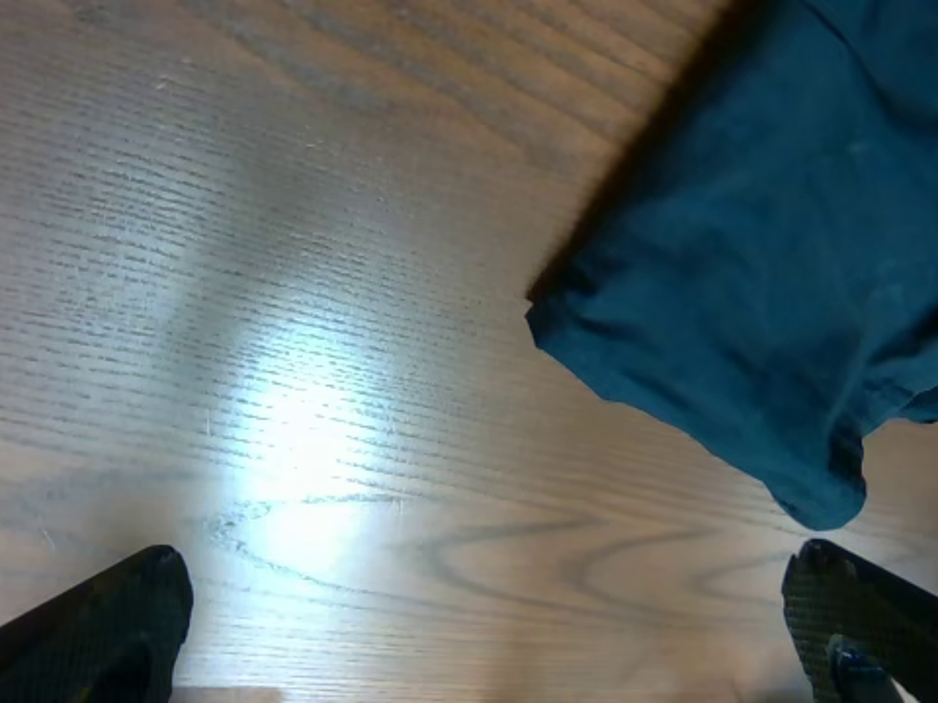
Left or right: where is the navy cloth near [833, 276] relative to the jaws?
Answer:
right
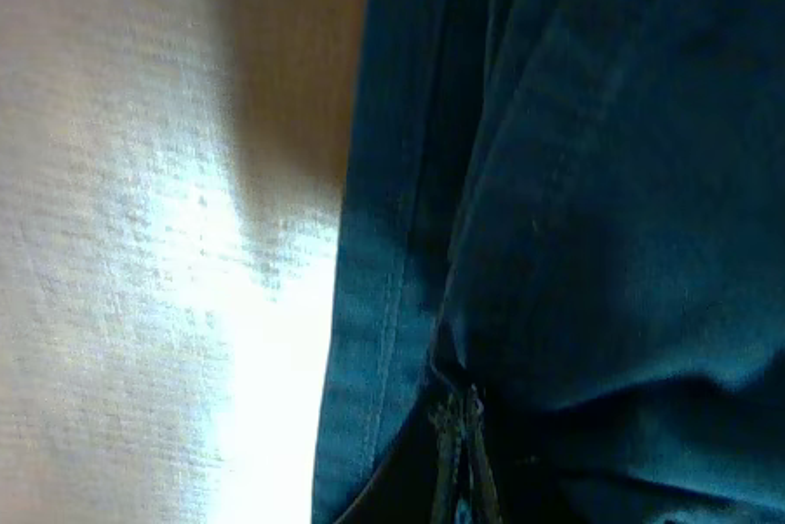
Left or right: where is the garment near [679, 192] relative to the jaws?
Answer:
right
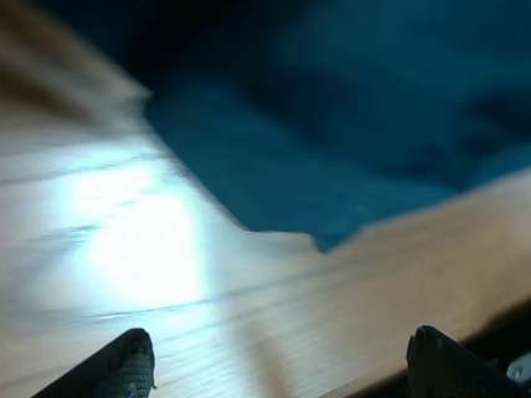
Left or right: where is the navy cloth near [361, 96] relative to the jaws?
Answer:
right
